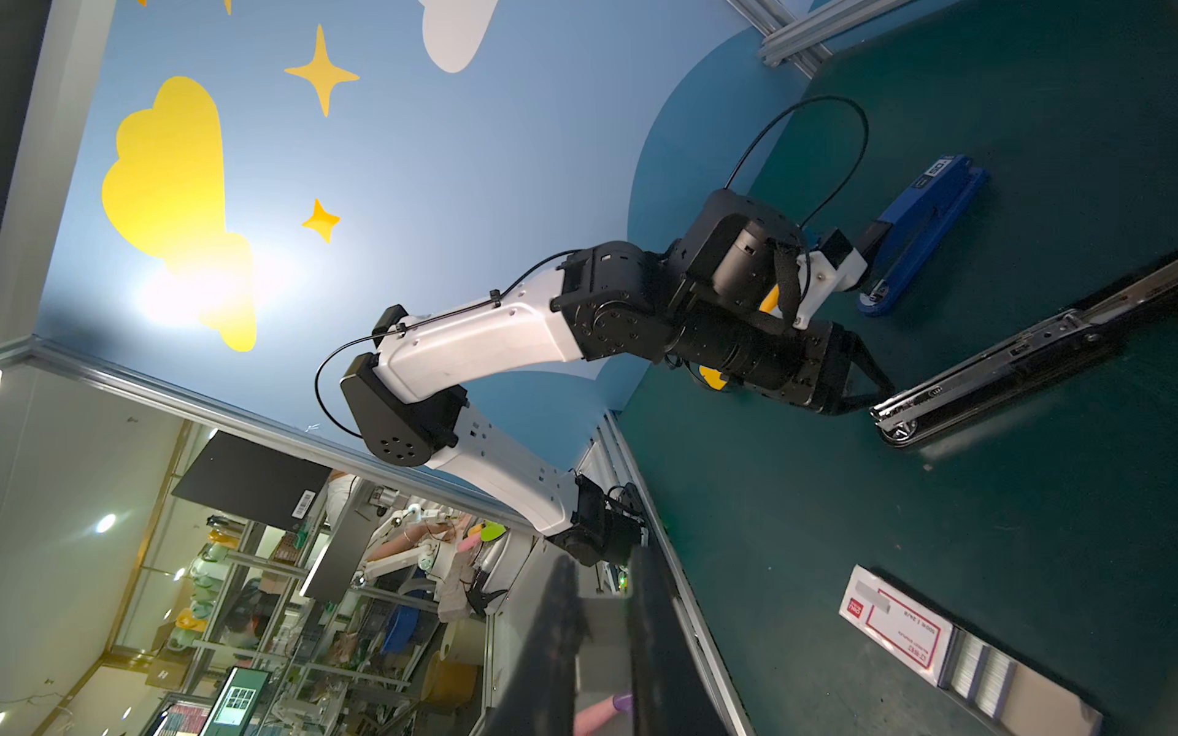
[INFO] gripper opening for the blue stapler: 0.06 m
